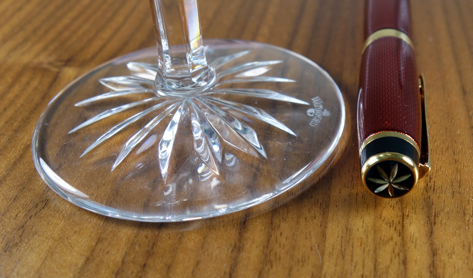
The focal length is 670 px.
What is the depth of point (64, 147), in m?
0.169
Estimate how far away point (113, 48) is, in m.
0.218
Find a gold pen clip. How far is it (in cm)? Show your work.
Location: (425, 132)
Edge pixels: (422, 74), (424, 175)
Apparent size = sqrt((424 - 422)^2 + (175 - 74)^2) = 101 px
Physical size: about 2.3 cm
Distance = focal length * physical size / apparent size = 670 * 2.3 / 101 = 15.3 cm
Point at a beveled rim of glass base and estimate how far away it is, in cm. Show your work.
Location: (195, 216)
Edge pixels: (36, 169), (344, 126)
Apparent size = sqrt((344 - 36)^2 + (169 - 126)^2) = 311 px
Physical size: about 7.2 cm
Distance = focal length * physical size / apparent size = 670 * 7.2 / 311 = 15.5 cm
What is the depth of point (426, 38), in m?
0.209
